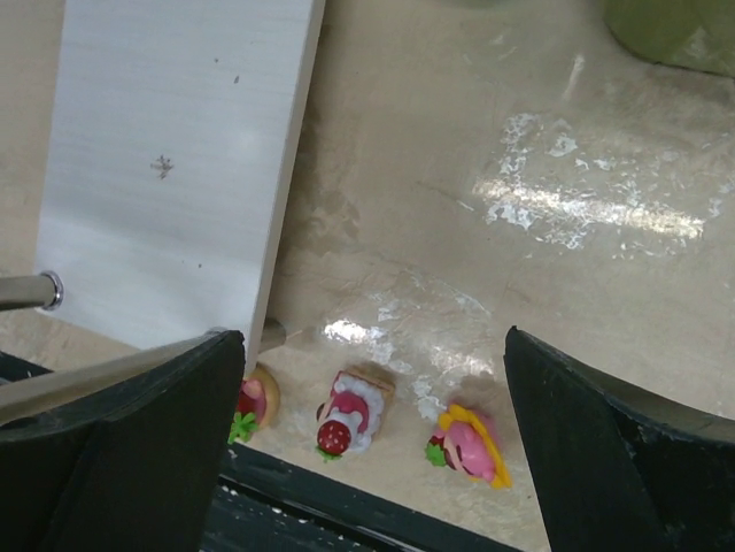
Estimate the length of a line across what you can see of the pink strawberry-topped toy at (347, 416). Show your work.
Actual span ≈ 4.3 cm
Endpoints: (320, 405), (377, 429)
Span in the image = √((377 − 320)² + (429 − 405)²) = 62 px
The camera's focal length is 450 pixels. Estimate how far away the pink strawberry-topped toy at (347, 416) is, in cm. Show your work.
Distance = focal length × actual span / span in the image = 450 × 4.3 / 62 = 31.2 cm
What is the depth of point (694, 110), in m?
0.269
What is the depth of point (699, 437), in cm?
6.1
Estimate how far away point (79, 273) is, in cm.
33.6
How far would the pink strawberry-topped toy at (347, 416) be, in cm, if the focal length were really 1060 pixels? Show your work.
Distance = focal length × actual span / span in the image = 1060 × 4.3 / 62 = 73.5 cm
